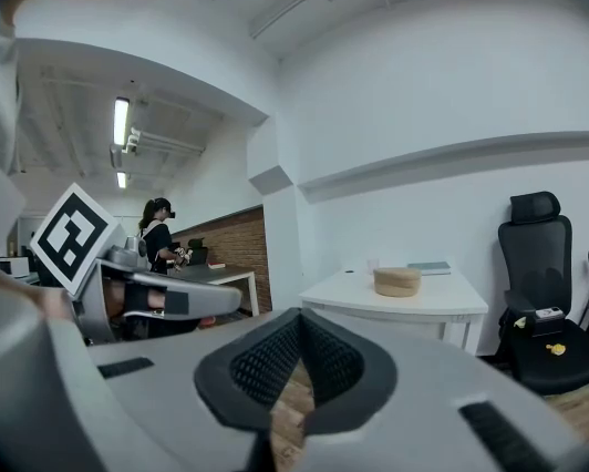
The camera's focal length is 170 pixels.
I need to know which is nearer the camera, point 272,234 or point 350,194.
point 350,194
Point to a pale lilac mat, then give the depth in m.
No pale lilac mat in this image.
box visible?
Yes.
